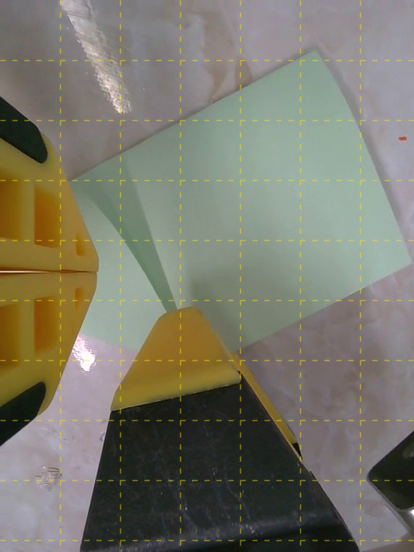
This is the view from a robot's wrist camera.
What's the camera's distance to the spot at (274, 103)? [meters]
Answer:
0.142
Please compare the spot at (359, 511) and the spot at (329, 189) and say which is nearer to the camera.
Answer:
spot at (329, 189)
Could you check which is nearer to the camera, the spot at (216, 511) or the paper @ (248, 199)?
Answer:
spot at (216, 511)
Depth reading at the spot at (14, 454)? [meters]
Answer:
0.182
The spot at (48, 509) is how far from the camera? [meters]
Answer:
0.198
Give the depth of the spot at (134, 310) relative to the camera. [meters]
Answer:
0.164
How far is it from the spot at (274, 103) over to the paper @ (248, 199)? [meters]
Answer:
0.041
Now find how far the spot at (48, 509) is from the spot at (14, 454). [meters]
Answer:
0.046
